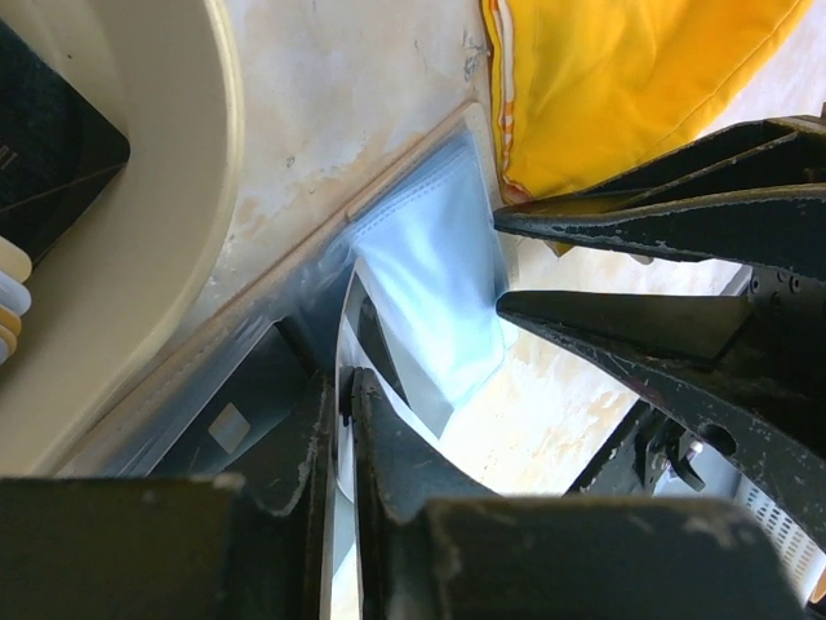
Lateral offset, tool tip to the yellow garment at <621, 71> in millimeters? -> Right 100 millimetres
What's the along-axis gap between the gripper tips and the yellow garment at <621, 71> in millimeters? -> 113 millimetres
